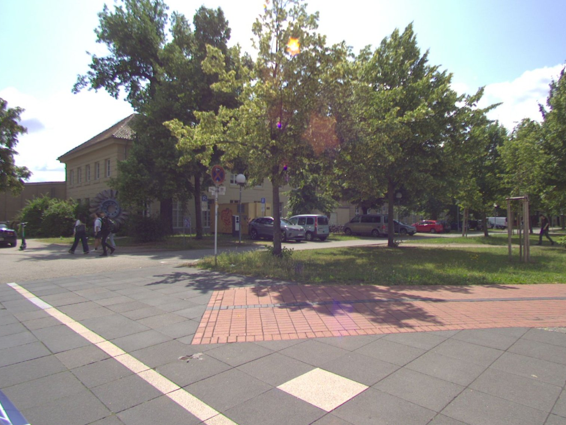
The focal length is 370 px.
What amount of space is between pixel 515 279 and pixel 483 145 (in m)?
9.12

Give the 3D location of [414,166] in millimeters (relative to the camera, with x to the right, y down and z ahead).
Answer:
(4933, -1683, 13837)

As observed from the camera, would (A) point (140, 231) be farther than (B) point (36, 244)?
No

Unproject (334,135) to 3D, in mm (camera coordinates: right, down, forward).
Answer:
(1465, -2139, 10578)

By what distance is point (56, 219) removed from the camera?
28.0m

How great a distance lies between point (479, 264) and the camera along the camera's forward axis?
11.0m

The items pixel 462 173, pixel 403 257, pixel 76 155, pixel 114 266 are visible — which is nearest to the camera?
pixel 114 266

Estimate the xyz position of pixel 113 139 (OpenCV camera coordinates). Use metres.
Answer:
(-13.50, -5.71, 29.93)

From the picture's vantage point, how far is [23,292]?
24.7ft

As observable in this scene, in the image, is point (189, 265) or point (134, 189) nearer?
point (189, 265)

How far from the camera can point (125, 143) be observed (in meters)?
30.7

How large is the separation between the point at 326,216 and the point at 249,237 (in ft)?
27.0

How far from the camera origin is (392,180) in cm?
1514

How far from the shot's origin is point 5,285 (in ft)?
28.2

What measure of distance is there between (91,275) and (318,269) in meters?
6.06

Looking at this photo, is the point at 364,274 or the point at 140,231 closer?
the point at 364,274

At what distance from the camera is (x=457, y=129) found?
1476 cm

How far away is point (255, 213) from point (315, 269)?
1976 cm

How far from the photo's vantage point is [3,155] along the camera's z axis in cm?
2242

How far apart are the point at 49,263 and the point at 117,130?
77.0 ft

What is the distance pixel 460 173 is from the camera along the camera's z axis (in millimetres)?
14323

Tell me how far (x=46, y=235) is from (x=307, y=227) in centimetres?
1917

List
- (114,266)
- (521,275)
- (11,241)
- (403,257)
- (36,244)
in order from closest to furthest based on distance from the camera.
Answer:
(521,275)
(114,266)
(403,257)
(11,241)
(36,244)
